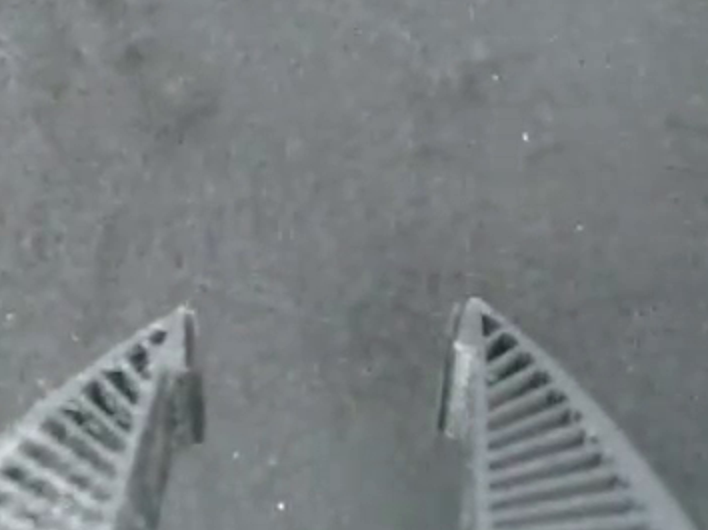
(1) Find the distance between the surface at x=701, y=481 and the camera. Measure in metres. Format: JSON
Solution: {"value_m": 0.163}
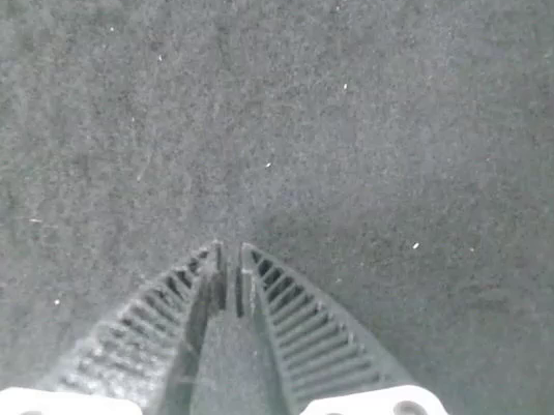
(2) Find the distance between the surface at x=491, y=41 and the camera. Measure in metres. Format: JSON
Solution: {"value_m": 0.135}
